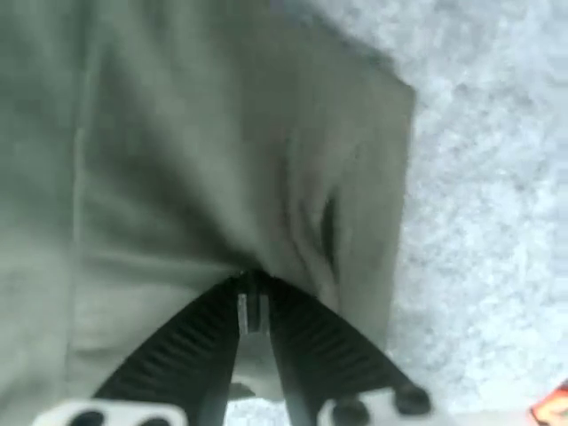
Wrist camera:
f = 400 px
Please determine how far apart pixel <281, 141> and pixel <419, 190> are.
[a] 0.083 m
[b] 0.009 m
[c] 0.040 m
[d] 0.019 m
c
At what distance from the camera does pixel <383, 355> appear?
[a] 0.093 m
[b] 0.198 m
a
Report the depth value at pixel <417, 236>.
[a] 0.015 m
[b] 0.029 m
[c] 0.059 m
[d] 0.118 m
d
Checking: how far is pixel <251, 218> from my camera right now?
[a] 0.110 m
[b] 0.051 m
a
